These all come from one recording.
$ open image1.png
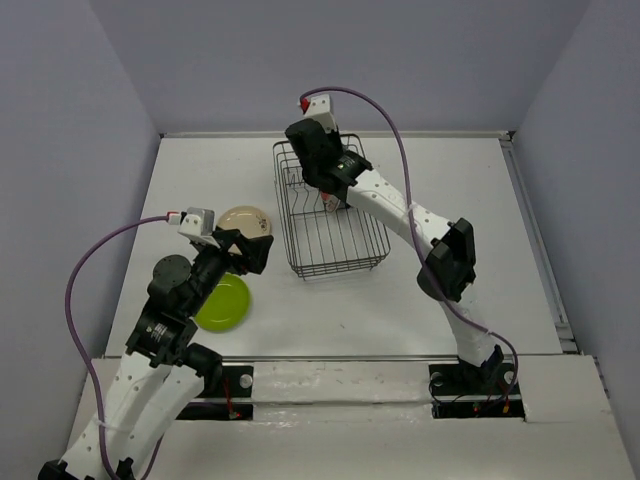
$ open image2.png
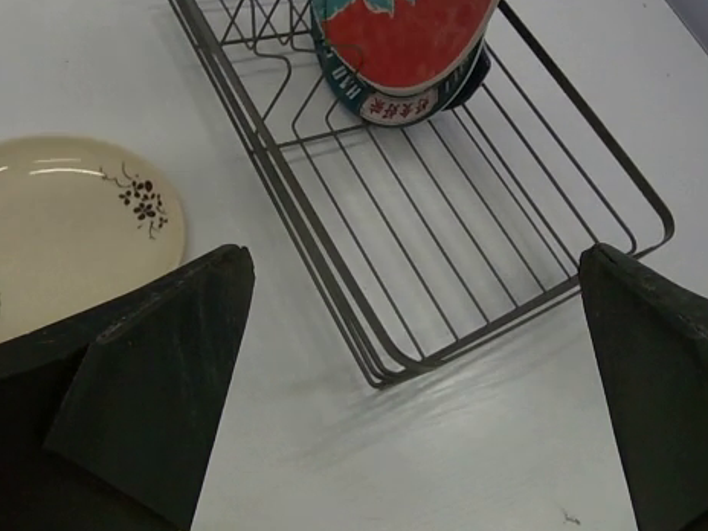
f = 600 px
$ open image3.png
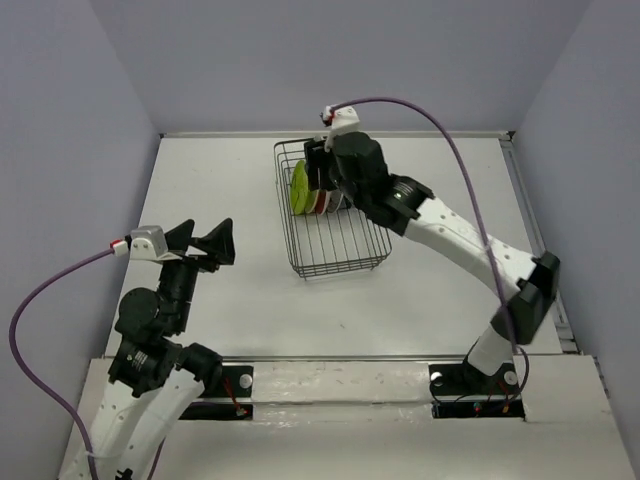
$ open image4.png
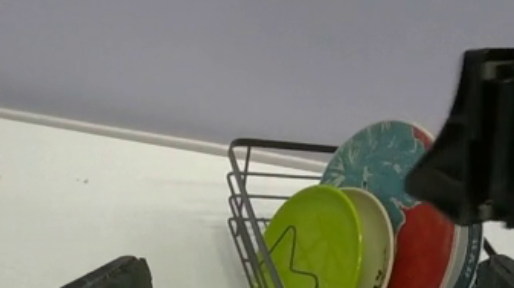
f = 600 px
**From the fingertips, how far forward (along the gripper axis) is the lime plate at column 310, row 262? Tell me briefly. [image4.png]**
I'd say 21.9 cm.

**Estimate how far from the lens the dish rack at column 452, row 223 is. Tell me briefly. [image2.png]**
It's 49.7 cm away.

